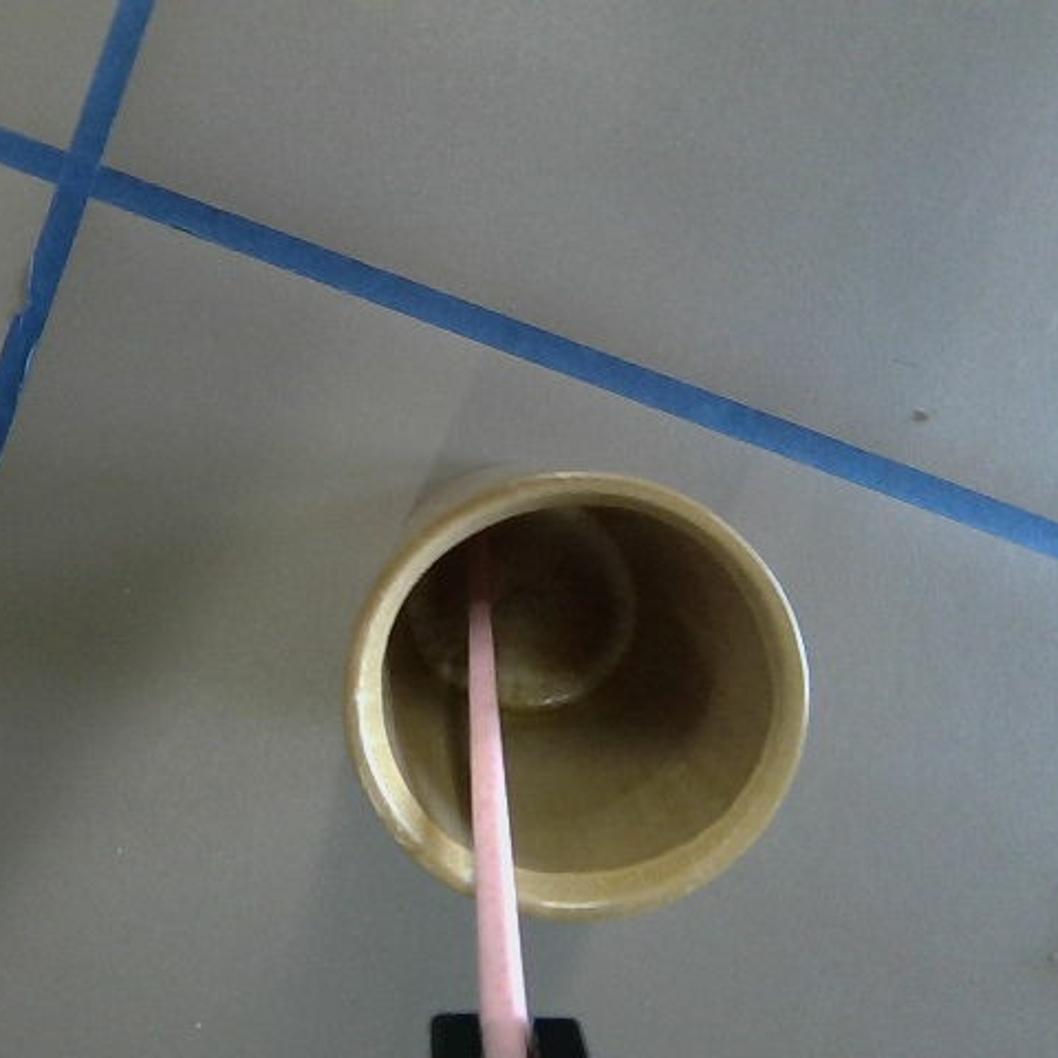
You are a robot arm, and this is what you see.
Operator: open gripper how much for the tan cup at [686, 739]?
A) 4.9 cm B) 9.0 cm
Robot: B
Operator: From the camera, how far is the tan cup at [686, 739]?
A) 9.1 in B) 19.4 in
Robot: A
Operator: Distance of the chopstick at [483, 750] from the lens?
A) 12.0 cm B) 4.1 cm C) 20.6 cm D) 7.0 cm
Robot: C
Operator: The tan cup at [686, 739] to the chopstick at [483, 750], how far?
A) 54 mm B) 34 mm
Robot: A
